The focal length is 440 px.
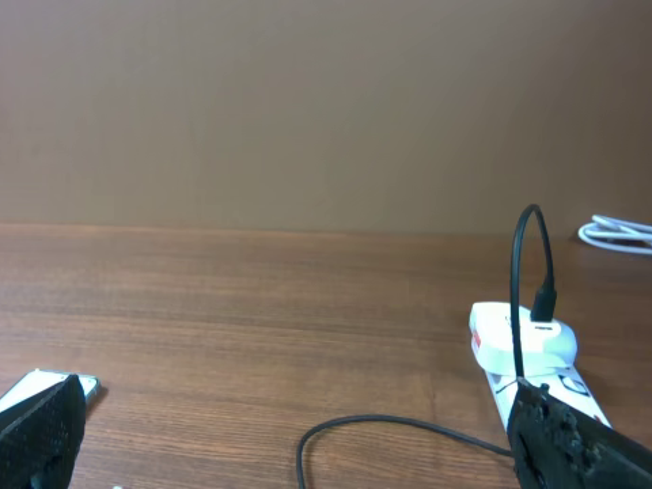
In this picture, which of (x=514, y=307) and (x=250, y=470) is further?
(x=514, y=307)

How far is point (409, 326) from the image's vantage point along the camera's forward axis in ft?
1.431

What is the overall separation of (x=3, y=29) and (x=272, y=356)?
55.5 centimetres

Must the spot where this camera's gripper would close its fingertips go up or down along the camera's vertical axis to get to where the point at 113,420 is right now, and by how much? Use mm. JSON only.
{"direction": "down", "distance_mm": 98}

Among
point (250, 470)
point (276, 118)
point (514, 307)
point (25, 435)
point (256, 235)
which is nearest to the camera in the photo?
point (25, 435)

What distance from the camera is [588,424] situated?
0.249ft

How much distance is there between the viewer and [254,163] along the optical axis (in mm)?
606

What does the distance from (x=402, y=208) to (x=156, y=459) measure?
444mm

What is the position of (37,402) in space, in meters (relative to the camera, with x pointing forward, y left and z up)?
(0.076, 0.052, -0.028)

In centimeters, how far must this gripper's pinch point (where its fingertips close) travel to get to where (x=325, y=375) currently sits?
28.7

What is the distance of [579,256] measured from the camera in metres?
0.575

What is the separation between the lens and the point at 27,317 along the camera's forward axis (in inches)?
17.19

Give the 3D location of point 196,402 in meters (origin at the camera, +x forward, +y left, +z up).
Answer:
(0.339, 0.102, -0.124)

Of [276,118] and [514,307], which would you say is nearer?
[514,307]

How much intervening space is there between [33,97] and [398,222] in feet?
1.765

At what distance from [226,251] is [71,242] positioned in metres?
0.230

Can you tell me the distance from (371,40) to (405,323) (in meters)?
0.338

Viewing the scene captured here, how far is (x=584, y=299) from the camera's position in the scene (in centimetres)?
48.5

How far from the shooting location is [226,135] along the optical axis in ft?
1.937

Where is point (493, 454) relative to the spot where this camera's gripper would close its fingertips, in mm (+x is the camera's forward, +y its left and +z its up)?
(211, -120, -108)

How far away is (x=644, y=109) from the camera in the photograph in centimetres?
55.1

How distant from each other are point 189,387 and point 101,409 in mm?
68

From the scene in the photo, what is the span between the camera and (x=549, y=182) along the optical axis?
59.7cm

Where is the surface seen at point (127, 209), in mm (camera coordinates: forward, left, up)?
(646, 301, 52)

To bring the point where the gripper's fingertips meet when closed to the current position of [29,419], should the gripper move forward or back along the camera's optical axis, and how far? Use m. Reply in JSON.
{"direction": "back", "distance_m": 0.023}

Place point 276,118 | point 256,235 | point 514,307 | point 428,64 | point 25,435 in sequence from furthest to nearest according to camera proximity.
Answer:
1. point 256,235
2. point 276,118
3. point 428,64
4. point 514,307
5. point 25,435
